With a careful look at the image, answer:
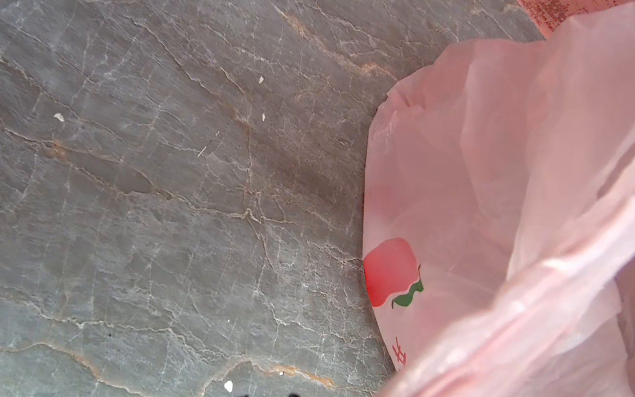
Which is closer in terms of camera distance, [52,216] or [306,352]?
[52,216]

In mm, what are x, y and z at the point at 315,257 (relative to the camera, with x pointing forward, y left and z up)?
(262, 3, -43)

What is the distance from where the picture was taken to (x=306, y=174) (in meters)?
0.274

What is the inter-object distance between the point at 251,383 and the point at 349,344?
0.275 feet

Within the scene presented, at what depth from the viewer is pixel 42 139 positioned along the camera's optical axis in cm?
18.0

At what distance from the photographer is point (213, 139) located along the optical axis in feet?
0.782

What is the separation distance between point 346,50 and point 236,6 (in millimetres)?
107

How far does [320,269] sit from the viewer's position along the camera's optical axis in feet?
0.860

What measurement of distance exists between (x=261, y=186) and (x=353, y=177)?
3.42 inches

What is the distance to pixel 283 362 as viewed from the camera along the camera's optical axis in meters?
0.230

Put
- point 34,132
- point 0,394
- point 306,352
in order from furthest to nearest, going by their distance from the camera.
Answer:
1. point 306,352
2. point 34,132
3. point 0,394

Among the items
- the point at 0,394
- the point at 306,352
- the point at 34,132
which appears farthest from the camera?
the point at 306,352

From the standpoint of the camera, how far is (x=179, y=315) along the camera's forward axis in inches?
7.88

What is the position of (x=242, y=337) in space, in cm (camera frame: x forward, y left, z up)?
(21.8, 5.2, -8.8)

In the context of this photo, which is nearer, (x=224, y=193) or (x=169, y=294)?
(x=169, y=294)

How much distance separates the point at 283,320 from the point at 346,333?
0.055 meters

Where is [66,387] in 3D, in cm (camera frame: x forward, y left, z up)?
(16.0, 13.7, -9.7)

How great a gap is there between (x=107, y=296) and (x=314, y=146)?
18.4cm

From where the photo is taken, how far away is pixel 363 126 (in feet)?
1.041

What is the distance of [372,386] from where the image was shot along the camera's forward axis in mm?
266

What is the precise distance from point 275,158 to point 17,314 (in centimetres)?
18.7

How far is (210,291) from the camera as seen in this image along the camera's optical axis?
214 millimetres

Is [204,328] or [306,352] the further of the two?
[306,352]
